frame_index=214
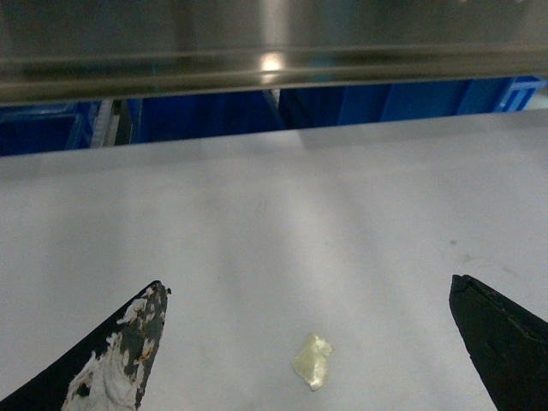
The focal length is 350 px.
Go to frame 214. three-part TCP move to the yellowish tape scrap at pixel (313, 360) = right 14 mm; down 142 mm; forward 80 mm
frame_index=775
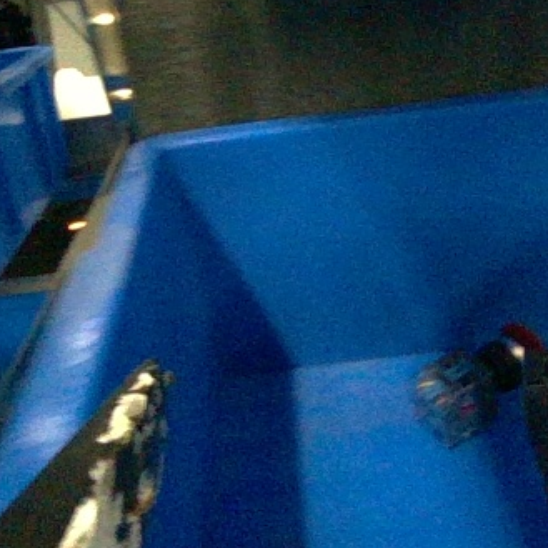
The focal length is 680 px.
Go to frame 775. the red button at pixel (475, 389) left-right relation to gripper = right
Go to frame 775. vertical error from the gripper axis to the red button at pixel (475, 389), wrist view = down 190 mm
